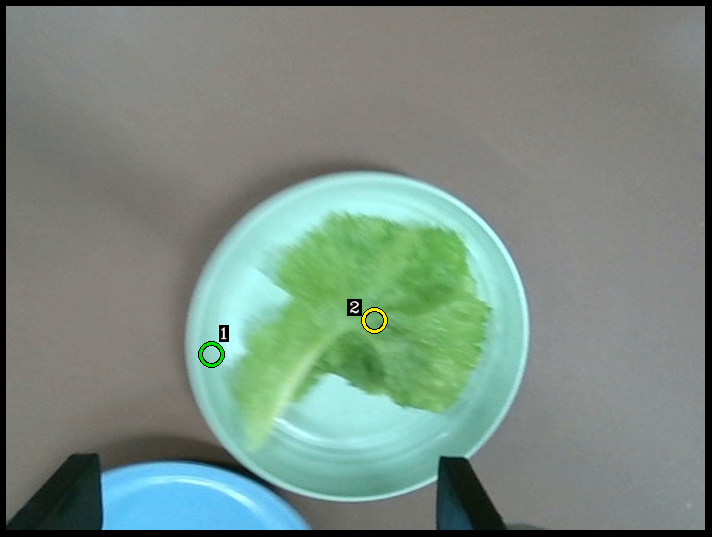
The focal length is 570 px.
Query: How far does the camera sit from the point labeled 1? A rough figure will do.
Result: around 336 millimetres
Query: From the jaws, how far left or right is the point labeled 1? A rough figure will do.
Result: left 45 millimetres
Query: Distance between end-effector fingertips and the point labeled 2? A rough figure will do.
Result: around 182 millimetres
